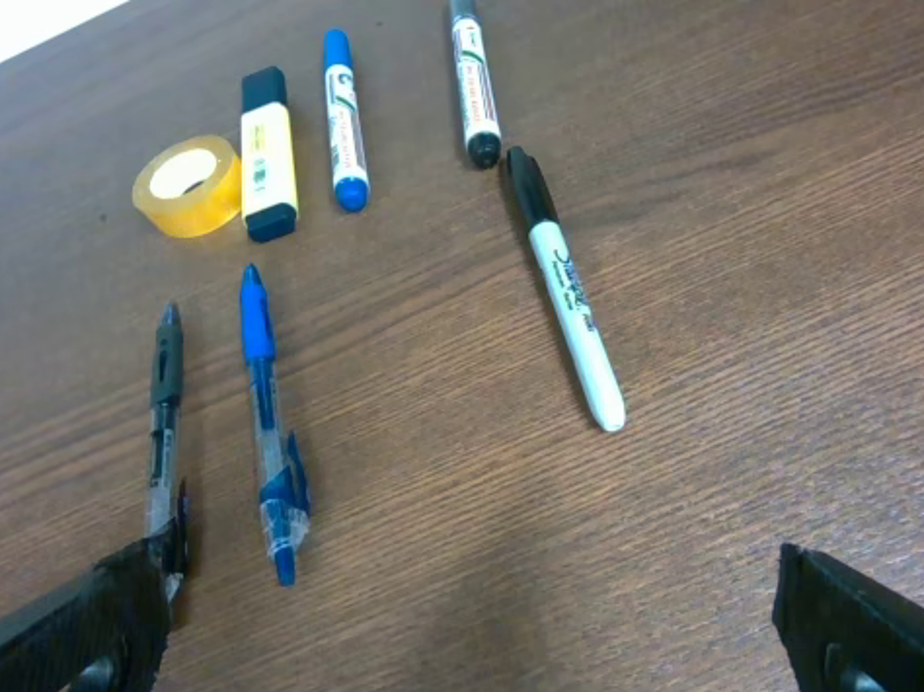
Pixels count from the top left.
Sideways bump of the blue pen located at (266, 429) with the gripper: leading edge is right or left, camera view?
Left
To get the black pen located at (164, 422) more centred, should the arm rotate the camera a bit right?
No
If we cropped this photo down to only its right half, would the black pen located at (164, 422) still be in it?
No
